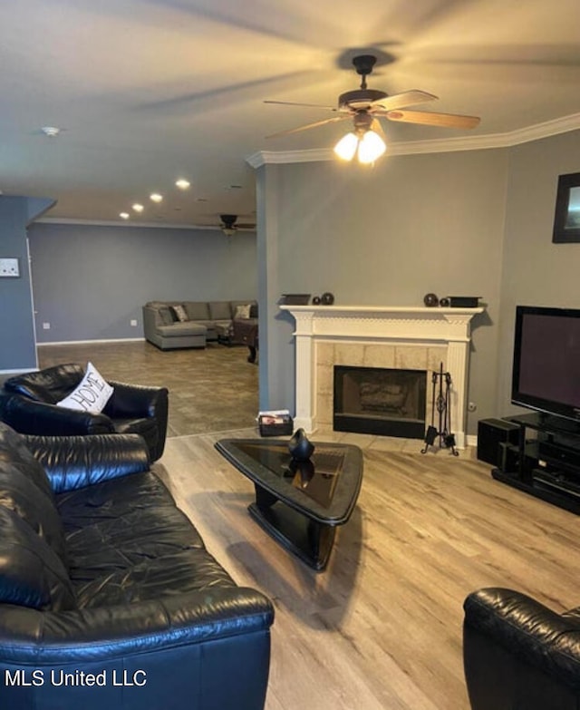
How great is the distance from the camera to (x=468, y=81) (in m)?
3.00

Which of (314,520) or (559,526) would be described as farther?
(559,526)

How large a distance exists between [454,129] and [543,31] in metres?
1.57

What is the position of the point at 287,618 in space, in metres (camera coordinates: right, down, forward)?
(-0.01, 1.12, 2.27)

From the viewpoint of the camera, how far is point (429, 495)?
11.6ft

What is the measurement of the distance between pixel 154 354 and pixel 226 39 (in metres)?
7.70

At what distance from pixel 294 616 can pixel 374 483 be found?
1.58m

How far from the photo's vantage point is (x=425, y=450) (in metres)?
4.41

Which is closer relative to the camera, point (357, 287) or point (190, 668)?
point (190, 668)

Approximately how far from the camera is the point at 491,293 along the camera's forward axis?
4406mm

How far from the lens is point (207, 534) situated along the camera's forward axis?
9.86 ft

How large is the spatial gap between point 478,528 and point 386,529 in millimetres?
525

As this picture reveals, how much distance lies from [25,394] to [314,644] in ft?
8.34

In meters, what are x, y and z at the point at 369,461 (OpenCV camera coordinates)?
(0.62, 0.84, 4.20)

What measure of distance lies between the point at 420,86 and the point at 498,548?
2.63 m

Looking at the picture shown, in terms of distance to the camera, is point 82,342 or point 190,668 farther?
point 82,342

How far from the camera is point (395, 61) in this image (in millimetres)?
2734

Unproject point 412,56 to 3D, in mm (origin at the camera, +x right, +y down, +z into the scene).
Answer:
(615, -1493, 2670)

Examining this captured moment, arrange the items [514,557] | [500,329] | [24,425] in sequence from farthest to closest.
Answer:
[500,329] > [24,425] > [514,557]

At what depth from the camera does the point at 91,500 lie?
7.92ft

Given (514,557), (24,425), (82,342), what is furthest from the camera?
(82,342)

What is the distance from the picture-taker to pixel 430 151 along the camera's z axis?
4.39 meters

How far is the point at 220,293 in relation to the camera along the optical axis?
12.2 meters
